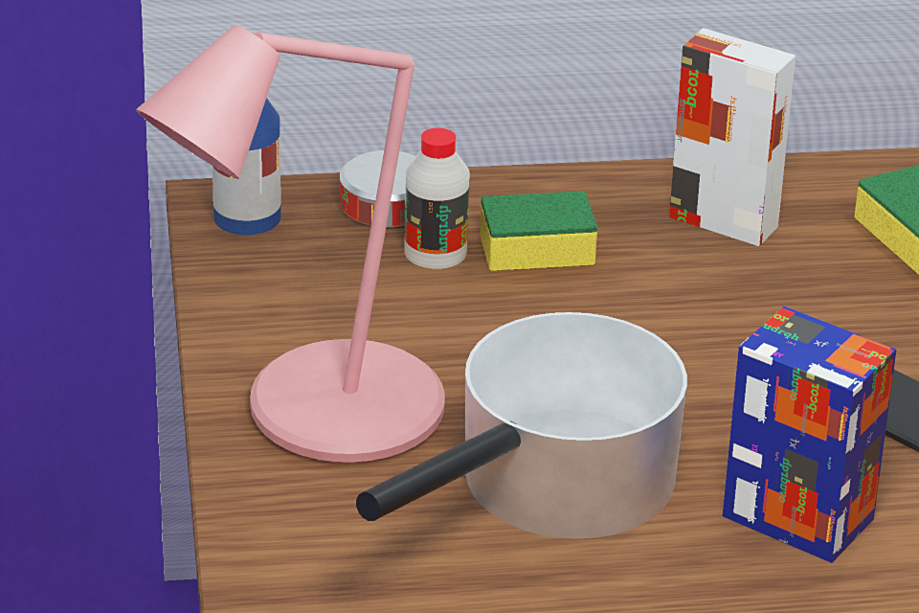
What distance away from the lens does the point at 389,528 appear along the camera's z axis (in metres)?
2.211

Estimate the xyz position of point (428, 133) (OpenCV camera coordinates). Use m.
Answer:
(-0.027, -0.148, 2.476)

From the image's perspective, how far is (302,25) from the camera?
112.88 inches

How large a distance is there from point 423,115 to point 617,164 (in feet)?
1.099

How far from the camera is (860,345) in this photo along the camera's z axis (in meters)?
2.148

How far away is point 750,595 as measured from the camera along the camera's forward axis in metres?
2.155

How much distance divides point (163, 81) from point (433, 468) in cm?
90.6

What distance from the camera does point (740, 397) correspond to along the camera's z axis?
2166 millimetres

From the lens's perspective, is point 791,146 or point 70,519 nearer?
point 791,146

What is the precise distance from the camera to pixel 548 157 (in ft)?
9.807

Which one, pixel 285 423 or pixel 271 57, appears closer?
pixel 271 57

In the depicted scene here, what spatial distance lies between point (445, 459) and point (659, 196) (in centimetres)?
59.2

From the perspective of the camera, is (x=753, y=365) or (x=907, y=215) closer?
(x=753, y=365)

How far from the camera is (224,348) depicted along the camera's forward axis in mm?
2405

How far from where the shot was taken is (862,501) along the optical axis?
2199 mm

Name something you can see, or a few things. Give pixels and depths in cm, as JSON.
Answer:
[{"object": "pot", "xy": [564, 398], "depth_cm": 233.2}, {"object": "sponge", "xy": [538, 231], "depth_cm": 249.4}]

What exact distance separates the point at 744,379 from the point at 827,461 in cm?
8.6

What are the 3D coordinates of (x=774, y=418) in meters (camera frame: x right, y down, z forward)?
(0.235, 0.083, 2.155)
